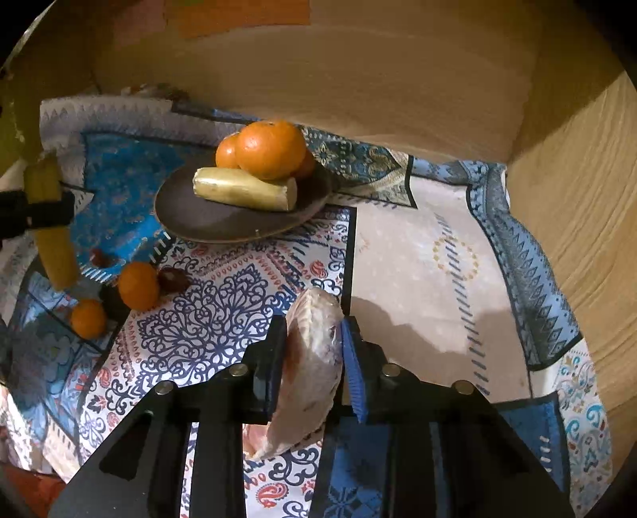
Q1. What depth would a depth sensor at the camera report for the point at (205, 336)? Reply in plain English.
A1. I'd estimate 6.0 inches.

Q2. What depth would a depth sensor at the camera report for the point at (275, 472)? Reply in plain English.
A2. I'd estimate 3.7 inches.

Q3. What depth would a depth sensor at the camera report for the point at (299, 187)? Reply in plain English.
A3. I'd estimate 10.2 inches.

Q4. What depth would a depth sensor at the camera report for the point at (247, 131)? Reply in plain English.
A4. I'd estimate 7.3 inches.

